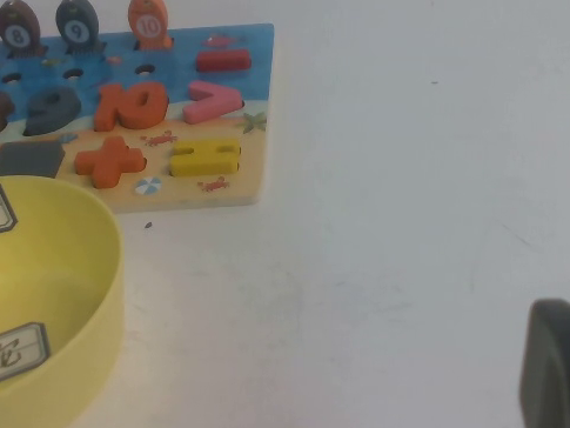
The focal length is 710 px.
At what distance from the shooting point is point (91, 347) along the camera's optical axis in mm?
260

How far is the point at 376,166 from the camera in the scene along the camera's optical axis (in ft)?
1.184

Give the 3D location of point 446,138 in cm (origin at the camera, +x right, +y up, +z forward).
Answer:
(8.5, 4.0, 37.3)

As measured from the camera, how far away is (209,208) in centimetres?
34.8

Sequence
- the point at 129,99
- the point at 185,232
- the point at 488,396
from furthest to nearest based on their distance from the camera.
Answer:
1. the point at 129,99
2. the point at 185,232
3. the point at 488,396

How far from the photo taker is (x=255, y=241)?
32.8cm

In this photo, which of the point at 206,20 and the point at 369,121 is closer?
the point at 369,121

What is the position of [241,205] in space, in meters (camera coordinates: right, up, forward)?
(-0.021, 0.004, 0.349)

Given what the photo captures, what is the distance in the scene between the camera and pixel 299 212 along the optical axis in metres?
0.340

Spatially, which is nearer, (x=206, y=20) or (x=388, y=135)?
(x=388, y=135)

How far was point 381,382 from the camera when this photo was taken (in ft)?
0.861

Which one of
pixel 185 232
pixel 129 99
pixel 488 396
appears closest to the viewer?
pixel 488 396

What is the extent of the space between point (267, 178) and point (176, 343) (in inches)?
4.34

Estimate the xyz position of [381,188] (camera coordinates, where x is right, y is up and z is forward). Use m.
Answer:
(0.047, 0.012, 0.347)

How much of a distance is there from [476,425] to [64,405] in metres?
0.143

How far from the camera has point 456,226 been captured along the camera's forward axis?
32.1 centimetres

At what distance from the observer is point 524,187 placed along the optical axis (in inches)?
13.21

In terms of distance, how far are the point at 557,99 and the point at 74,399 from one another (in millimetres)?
291

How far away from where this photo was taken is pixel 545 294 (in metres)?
0.285

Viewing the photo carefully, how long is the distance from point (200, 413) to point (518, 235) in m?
0.157

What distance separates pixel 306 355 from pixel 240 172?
123mm

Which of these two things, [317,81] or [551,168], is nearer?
[551,168]

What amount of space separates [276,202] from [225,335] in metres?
0.083
